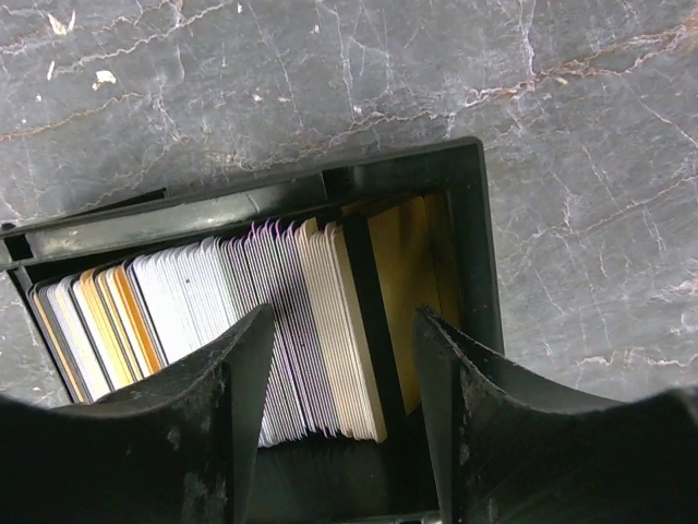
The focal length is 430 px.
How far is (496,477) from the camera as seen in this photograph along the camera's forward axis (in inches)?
2.73

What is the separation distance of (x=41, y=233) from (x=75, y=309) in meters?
0.050

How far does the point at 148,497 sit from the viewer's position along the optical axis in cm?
6.1

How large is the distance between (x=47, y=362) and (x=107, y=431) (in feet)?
0.724

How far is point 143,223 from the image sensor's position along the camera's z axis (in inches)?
4.45

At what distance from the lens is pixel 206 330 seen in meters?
0.154

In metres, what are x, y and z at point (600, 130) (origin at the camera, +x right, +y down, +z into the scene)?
(0.101, -0.053, 0.169)

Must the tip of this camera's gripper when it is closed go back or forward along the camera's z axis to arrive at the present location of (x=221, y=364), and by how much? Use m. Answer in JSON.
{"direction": "back", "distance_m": 0.056}

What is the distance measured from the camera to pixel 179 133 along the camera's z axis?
0.181 metres

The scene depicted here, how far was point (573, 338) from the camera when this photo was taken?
197mm

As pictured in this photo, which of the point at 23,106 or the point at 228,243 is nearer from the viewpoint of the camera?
the point at 228,243

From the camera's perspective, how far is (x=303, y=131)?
0.177 metres

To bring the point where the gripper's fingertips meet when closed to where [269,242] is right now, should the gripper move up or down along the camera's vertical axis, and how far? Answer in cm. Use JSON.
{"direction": "up", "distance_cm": 2.4}

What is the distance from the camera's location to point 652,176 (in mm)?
173

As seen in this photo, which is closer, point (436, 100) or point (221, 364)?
point (221, 364)

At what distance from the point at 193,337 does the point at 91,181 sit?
9.3 centimetres

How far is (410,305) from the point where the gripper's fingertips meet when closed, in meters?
0.026

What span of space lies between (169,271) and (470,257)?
101mm

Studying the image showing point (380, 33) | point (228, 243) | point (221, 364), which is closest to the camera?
point (221, 364)

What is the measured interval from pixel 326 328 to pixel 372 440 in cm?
5.0

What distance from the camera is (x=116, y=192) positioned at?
0.626ft

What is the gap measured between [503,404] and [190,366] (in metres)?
0.064

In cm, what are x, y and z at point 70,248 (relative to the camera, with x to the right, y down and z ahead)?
(-7.6, -0.4, 11.6)

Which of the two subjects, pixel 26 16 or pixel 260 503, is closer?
pixel 260 503

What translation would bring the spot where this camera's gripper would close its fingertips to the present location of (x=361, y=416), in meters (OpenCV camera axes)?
(0.008, 0.040, 0.011)

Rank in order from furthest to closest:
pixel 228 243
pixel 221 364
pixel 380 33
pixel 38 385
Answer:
1. pixel 38 385
2. pixel 380 33
3. pixel 228 243
4. pixel 221 364

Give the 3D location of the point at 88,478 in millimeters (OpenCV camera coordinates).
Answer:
(-30, 25, 49)
